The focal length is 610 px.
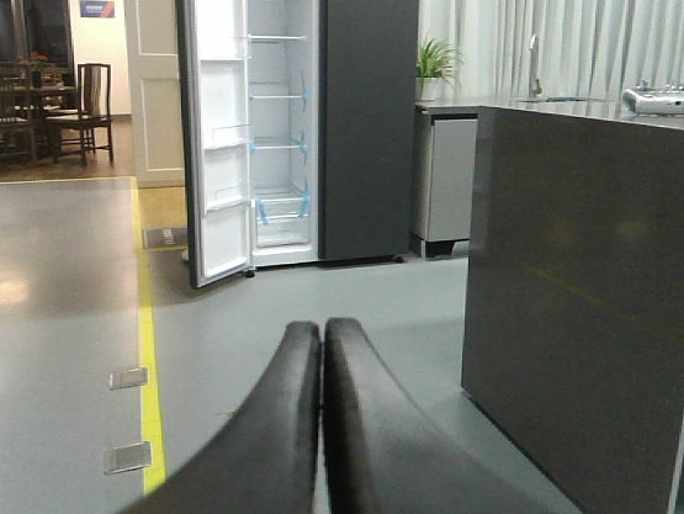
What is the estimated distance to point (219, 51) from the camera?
98.77 inches

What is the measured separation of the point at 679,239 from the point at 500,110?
2.011ft

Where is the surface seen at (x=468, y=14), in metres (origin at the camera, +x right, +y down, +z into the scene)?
(0.769, -1.471, 3.645)

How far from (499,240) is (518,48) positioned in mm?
2599

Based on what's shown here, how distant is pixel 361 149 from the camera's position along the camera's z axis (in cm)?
296.9

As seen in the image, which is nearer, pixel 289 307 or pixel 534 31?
pixel 289 307

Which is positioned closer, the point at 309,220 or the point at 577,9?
the point at 309,220

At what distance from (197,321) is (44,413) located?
0.72 metres

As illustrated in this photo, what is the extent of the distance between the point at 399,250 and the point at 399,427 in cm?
313.9

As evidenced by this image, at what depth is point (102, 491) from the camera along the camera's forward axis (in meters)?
1.53

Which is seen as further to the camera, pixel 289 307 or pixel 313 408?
pixel 289 307

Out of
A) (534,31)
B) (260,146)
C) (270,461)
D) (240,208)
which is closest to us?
(270,461)

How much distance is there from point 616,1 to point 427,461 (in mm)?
4630

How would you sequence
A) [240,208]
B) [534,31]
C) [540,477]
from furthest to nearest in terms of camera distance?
[534,31] → [240,208] → [540,477]

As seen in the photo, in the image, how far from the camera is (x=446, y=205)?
3.23m

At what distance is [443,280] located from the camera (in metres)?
2.95

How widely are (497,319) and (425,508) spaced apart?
68.08 inches

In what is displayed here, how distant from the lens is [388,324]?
8.021ft

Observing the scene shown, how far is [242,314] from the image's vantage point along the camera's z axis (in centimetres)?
252.5

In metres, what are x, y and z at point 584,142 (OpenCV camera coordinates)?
(0.523, -0.248, 1.327)

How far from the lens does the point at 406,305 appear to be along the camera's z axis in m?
2.65

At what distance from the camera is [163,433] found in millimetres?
1746

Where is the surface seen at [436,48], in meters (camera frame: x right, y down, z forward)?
(0.530, -1.161, 3.355)
